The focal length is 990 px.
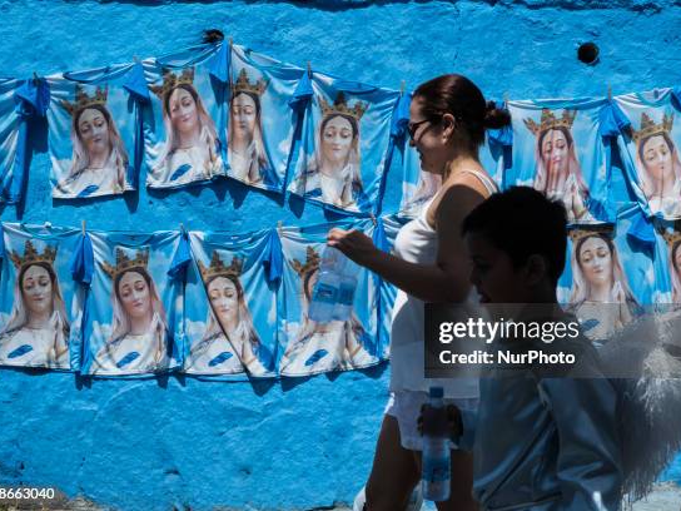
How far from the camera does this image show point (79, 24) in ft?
16.7

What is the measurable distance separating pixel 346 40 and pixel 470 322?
2672 millimetres

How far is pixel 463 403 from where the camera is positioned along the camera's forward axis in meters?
2.88

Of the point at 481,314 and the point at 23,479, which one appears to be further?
the point at 23,479

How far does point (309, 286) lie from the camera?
5.06 meters

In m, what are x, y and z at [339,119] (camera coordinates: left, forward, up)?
(0.00, 5.04, 0.69)

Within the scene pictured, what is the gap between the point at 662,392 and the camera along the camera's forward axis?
2029mm

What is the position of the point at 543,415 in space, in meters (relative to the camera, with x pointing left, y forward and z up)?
(-0.44, 2.11, -0.34)

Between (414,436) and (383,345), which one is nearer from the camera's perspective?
(414,436)

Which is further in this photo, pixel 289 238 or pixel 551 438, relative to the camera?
pixel 289 238

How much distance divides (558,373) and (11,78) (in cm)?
386

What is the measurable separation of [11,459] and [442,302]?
3157mm

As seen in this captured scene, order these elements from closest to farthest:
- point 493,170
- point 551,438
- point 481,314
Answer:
point 551,438, point 481,314, point 493,170

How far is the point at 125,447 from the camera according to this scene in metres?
5.10

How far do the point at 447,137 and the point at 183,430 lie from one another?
2682 mm

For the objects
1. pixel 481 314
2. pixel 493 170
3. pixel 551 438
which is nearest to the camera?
pixel 551 438

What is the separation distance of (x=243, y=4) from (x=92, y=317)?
5.82ft

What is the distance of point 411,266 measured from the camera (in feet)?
9.21

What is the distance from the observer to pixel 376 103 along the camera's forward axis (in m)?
5.04

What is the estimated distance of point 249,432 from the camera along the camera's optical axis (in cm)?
509

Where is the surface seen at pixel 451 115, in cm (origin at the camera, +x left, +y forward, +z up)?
(-33, 299, 42)

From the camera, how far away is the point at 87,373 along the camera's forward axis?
16.7 ft

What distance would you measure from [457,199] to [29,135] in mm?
3053
